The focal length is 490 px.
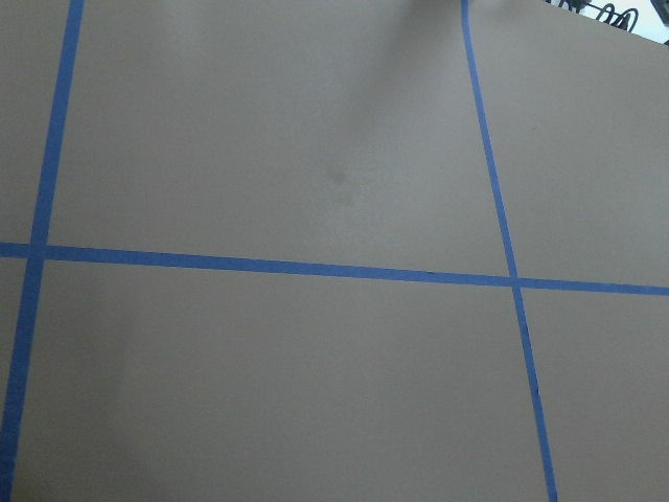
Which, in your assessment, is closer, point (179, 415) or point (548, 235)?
point (179, 415)

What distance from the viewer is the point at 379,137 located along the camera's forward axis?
463 mm

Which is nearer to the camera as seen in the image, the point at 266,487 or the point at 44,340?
the point at 44,340

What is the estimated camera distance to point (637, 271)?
543mm

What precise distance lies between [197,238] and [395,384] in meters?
0.192

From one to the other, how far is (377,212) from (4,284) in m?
0.285

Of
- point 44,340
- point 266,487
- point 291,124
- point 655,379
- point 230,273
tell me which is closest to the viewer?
point 44,340

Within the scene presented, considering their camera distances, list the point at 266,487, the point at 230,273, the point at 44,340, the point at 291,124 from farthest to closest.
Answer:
the point at 291,124 → the point at 230,273 → the point at 266,487 → the point at 44,340

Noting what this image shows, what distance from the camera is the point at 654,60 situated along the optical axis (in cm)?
71.4

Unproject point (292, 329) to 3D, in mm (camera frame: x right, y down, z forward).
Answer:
(-32, 59, 369)

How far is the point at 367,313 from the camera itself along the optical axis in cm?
39.8

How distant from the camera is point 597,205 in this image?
553 millimetres

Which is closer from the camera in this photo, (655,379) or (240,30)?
(240,30)

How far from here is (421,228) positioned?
17.61 inches

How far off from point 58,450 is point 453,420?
0.931 ft

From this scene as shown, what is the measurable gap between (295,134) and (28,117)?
202mm

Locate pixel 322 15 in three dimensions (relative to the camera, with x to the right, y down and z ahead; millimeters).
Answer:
(-12, -239, 486)

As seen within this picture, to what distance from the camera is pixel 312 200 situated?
413 millimetres

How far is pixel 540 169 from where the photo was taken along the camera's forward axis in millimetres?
537

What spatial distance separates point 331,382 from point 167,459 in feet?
0.408

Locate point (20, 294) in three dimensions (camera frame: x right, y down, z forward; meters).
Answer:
(-0.201, 0.026, 0.309)

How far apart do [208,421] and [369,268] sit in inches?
6.90

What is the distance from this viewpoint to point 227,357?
1.131ft
